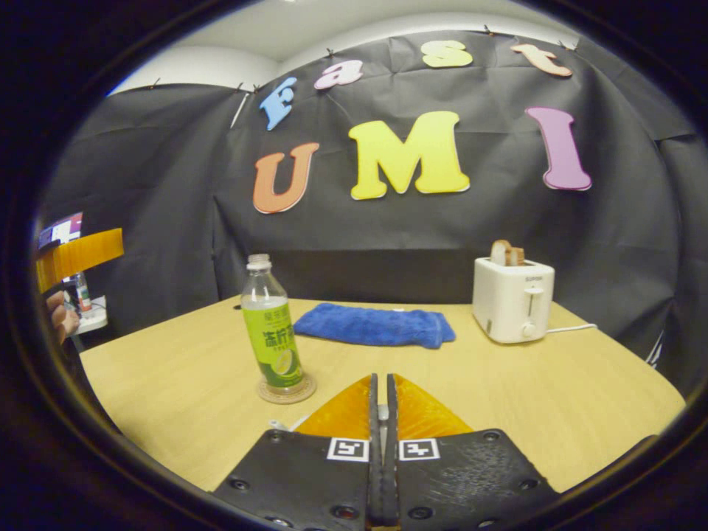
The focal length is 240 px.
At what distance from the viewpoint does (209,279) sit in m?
1.047

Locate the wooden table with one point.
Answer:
(538, 391)

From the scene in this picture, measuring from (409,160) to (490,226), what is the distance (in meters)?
0.322

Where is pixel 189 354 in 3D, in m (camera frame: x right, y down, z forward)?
(-0.371, 0.206, 0.409)

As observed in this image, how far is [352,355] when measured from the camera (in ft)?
1.369

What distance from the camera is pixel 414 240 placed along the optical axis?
0.675 m

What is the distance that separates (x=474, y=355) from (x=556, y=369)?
157mm

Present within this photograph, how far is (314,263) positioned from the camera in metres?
0.847

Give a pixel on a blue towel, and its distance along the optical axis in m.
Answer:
(375, 325), 0.525 m

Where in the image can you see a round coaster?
[287,391]

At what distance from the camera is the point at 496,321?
0.393 metres

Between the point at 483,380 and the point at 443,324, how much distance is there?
0.770 ft

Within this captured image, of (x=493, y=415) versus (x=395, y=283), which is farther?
(x=395, y=283)

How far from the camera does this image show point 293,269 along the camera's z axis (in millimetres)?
898

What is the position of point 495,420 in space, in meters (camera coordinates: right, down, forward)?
(0.160, 0.200, 0.189)

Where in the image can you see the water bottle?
[271,332]

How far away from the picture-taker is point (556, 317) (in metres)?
0.434

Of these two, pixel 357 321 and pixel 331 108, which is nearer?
pixel 357 321

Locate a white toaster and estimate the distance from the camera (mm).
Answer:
(511,299), 366 mm

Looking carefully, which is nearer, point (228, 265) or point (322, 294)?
point (322, 294)

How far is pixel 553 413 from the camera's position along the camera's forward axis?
15.8 centimetres

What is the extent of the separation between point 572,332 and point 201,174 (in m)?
1.543
